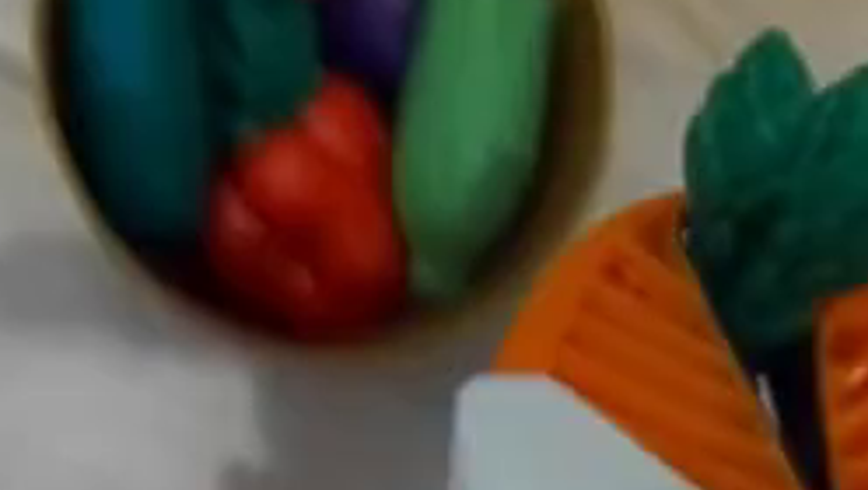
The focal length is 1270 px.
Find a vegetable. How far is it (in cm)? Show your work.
Pixel: (470, 113)
Edges: (405, 96), (540, 118)
Apparent size = √((540 − 405)² + (118 − 96)²) = 137 px
Real size ≈ 3.7 cm
Distance from the camera = focal length × real size / apparent size = 1270 × 3.7 / 137 = 34.3 cm
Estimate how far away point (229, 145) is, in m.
0.337
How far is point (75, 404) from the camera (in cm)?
38.0
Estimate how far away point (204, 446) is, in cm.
38.6
